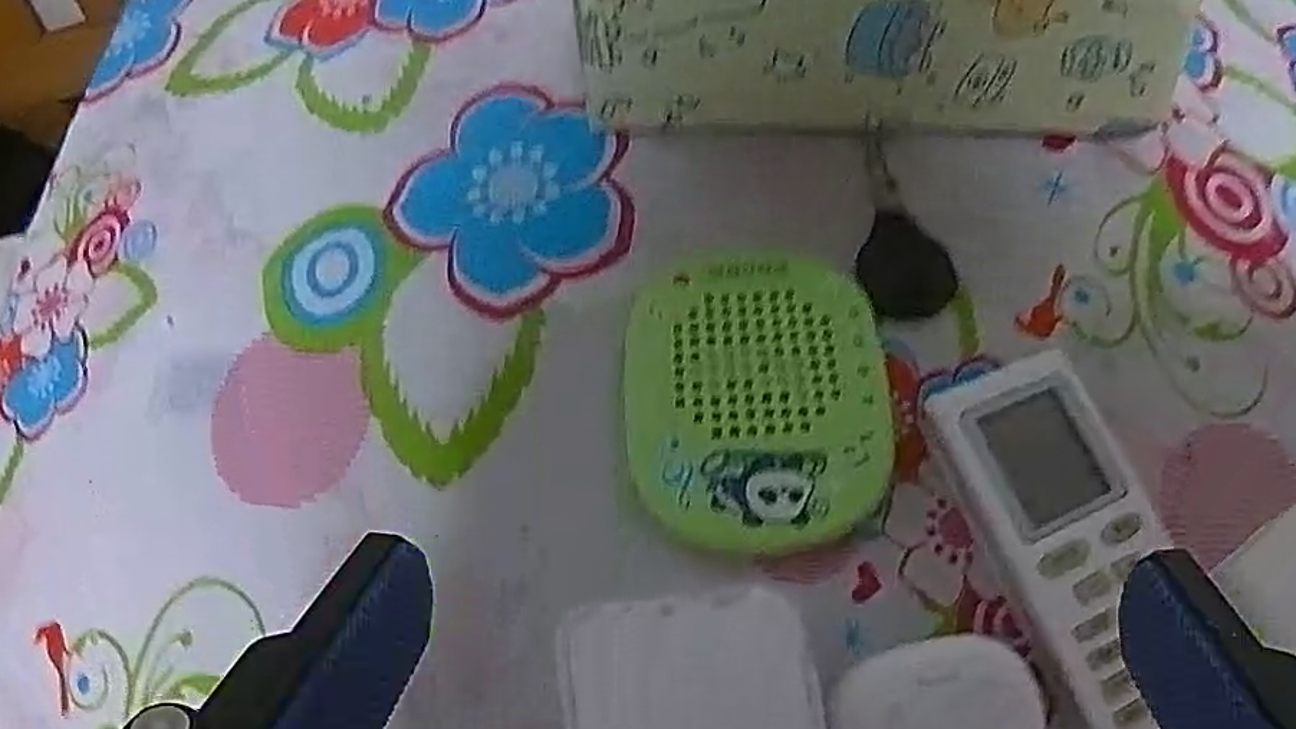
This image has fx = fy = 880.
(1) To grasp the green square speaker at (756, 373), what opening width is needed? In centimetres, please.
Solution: Close to 7.3 centimetres.
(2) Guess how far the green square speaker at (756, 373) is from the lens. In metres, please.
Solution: 0.246 metres, roughly.
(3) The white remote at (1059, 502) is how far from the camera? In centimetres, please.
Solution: 21.8 centimetres.
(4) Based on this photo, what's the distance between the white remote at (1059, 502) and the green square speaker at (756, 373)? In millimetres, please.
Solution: ~90 millimetres
